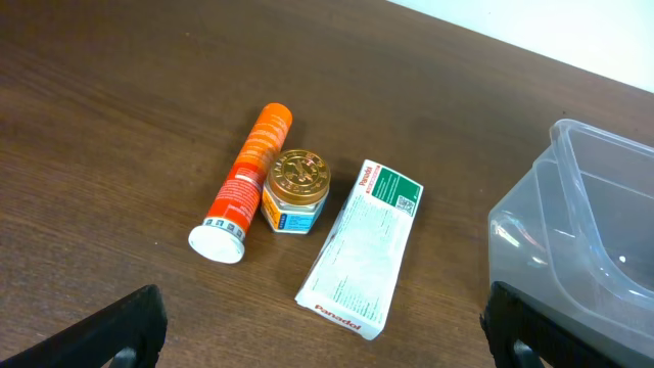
- Is point x=316, y=21 less than 30 inches away from where the picture was taken? Return a boolean.
- true
- Which sits further from the lens, point x=239, y=307 or point x=482, y=300?
- point x=482, y=300
- How far back from the lens is point x=476, y=247?
- roughly 10.6 inches
- At what distance from the camera does point x=128, y=201 appear?
- roughly 9.0 inches
